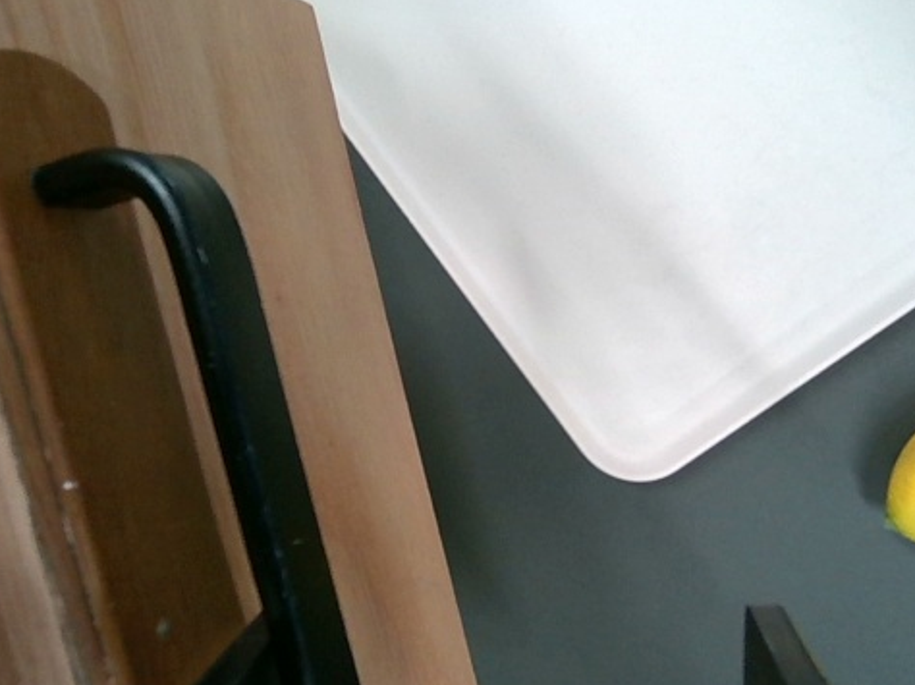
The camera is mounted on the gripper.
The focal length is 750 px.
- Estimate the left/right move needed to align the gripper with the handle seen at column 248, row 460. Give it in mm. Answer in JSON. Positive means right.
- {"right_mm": -41}
